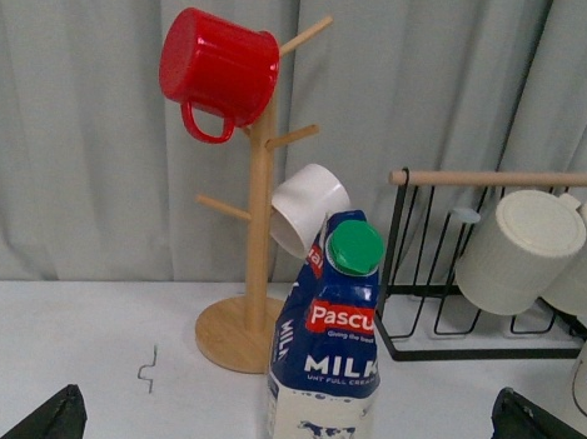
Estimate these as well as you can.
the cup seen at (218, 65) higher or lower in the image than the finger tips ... Higher
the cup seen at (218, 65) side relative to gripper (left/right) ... Left
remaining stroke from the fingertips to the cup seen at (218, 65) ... 30.6cm
